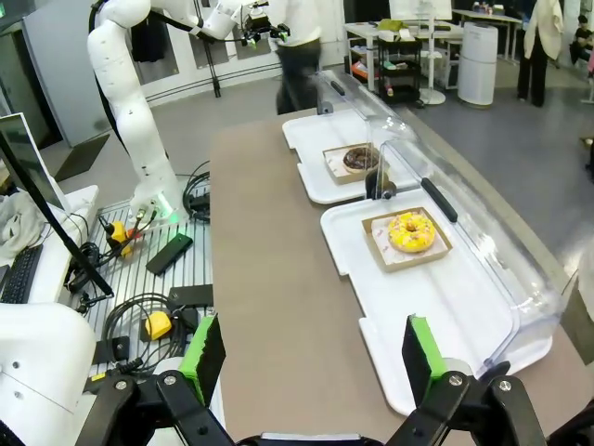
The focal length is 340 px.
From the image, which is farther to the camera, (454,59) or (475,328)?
(454,59)

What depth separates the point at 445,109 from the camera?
9.891 feet

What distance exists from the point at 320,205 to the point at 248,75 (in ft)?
14.03

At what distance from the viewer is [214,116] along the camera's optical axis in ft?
11.86

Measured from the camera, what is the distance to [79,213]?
3.460ft

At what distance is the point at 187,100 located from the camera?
423.0 centimetres

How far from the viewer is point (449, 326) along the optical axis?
505 mm

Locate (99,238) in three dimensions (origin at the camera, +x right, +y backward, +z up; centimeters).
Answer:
(-68.4, -102.7, -2.6)

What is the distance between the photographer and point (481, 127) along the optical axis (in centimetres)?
269.0

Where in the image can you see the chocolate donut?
(361,157)

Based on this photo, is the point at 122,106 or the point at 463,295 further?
the point at 122,106

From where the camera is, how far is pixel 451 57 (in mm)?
3364

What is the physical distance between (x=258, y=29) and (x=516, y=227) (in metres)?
1.81

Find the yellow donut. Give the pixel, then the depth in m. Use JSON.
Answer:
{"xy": [410, 231], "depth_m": 0.656}

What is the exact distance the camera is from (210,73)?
430.2cm

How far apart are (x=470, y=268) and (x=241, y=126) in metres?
0.90

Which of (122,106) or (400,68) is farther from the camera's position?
(400,68)

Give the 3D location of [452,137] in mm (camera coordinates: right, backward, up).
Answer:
(1321, -2599, 792)

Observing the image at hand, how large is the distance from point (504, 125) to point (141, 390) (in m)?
3.46
